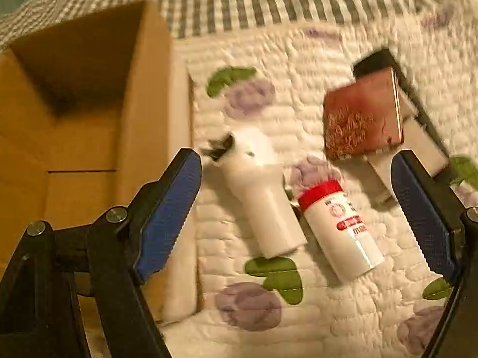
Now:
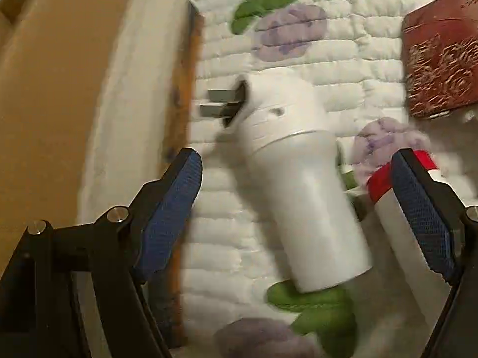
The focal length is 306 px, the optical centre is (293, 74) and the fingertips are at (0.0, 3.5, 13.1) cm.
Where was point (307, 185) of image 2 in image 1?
[267, 197]
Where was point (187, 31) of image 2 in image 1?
[189, 96]
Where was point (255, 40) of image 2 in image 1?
[225, 102]
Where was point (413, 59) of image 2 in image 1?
[330, 121]
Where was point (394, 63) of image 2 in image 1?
[318, 123]
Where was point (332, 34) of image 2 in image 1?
[278, 102]
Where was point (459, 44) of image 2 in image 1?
[360, 114]
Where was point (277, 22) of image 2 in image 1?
[241, 90]
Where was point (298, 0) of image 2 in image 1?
[255, 75]
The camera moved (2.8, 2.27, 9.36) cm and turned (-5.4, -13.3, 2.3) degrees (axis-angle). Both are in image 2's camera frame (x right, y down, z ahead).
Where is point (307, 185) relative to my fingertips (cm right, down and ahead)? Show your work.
In image 1: (267, 197)
Lens distortion: small
With the camera's turn undone = (267, 197) rotated by (5.4, 13.3, -2.3) degrees = (342, 165)
Shift in x = 342 − 307 = 35 px
Pixels from centre = 342 − 293 = 49 px
Depth = (focal length × move right − pixels from centre × move ahead) / shift = (306 × 2.8 − 49 × 9.36) / 35 = (856.8 − 458.64) / 35 = 398.16 / 35 = 11.4 cm
Right of the camera ≈ 0.6 cm
Down from the camera ≈ 4.3 cm
From the fingertips = (right, down, depth) − fingertips = (0.6, 4.3, 11.4) − (0.0, 3.5, 13.1) = (0.6, 0.8, -1.7) cm
Between the fingers? yes
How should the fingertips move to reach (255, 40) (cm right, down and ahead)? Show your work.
In image 1: (225, 102)
Lens distortion: small
With the camera's turn undone = (225, 102) rotated by (5.4, 13.3, -2.3) degrees = (298, 74)
Shift in x = 298 − 255 = 43 px
Pixels from centre = 298 − 293 = 5 px
Depth = (focal length × move right − pixels from centre × move ahead) / shift = (306 × 2.8 − 5 × 9.36) / 43 = (856.8 − 46.8) / 43 = 810 / 43 = 18.8 cm
Right of the camera = (x − centre x) × depth / focal length = (255 − 293) × 18.8 / 306 = -2.3 cm
Down from the camera = (y − centre y) × depth / focal length = (40 − 74) × 18.8 / 306 = -2.1 cm
From the fingertips = (right, down, depth) − fingertips = (-2.3, -2.1, 18.8) − (0.0, 3.5, 13.1) = (-2.3, -5.6, 5.7) cm
Between the fingers? no
